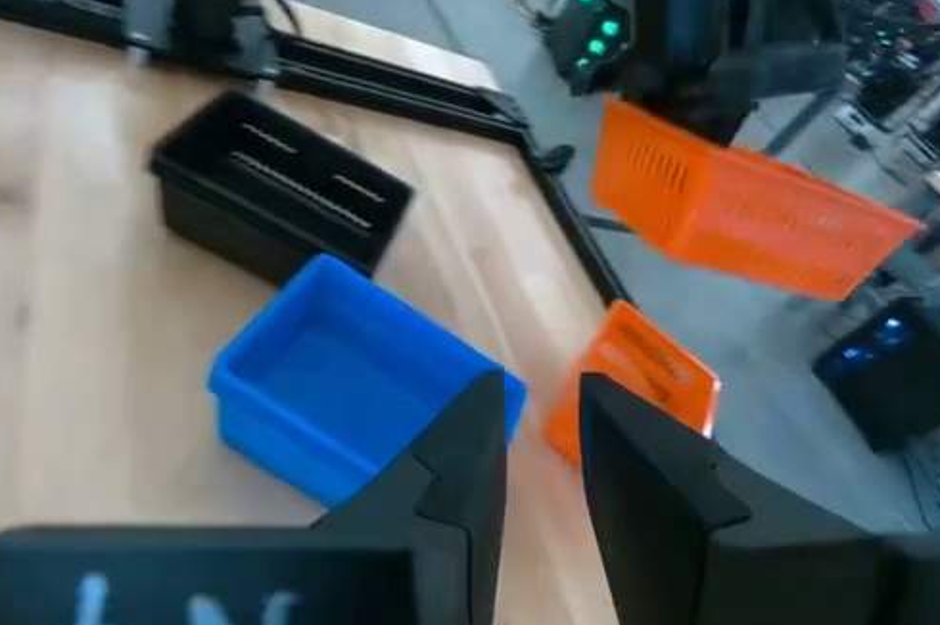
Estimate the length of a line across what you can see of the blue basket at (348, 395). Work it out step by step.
Physical span ≈ 12.4 cm
Opposite edges: (303, 492), (420, 312)
Apparent span = √((420 − 303)² + (492 − 312)²) = 215 px
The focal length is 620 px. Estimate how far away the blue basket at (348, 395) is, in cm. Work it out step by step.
Depth = focal length × physical span / apparent span = 620 × 12.4 / 215 = 35.8 cm
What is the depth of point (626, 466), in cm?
7.9
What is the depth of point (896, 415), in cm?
264.4
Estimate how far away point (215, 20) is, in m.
0.53
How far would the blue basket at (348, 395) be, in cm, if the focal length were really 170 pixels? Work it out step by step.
Depth = focal length × physical span / apparent span = 170 × 12.4 / 215 = 9.8 cm
